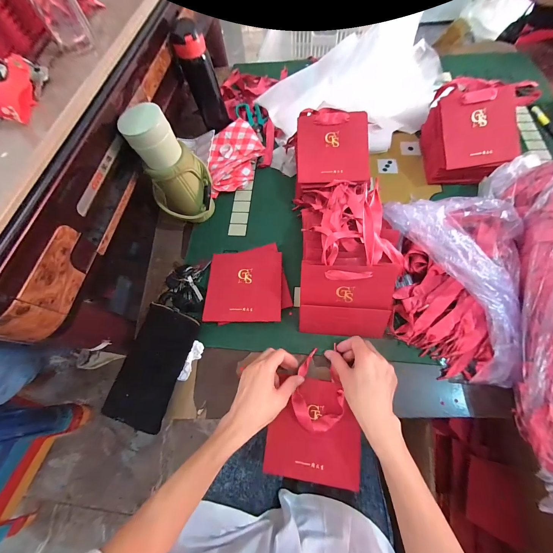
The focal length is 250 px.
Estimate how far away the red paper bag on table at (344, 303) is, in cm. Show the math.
Edge pixels: (300, 299), (392, 299)
Real span ≈ 14.6 cm
Span in the image = 392 − 300 = 92 px
Depth = focal length × real span / span in the image = 250 × 14.6 / 92 = 39.7 cm
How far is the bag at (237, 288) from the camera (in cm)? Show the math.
Edge pixels: (207, 284), (282, 284)
Real span ≈ 14.2 cm
Span in the image = 282 − 207 = 75 px
Depth = focal length × real span / span in the image = 250 × 14.2 / 75 = 47.3 cm
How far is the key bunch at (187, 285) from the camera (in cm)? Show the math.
Edge pixels: (209, 261), (191, 315)
Real span ≈ 10.8 cm
Span in the image = √((209 − 191)² + (315 − 261)²) = 57 px
Depth = focal length × real span / span in the image = 250 × 10.8 / 57 = 47.4 cm
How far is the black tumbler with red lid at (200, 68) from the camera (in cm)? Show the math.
Edge pixels: (178, 17), (217, 132)
Real span ≈ 26.8 cm
Span in the image = √((217 − 178)² + (132 − 17)²) = 121 px
Depth = focal length × real span / span in the image = 250 × 26.8 / 121 = 55.4 cm
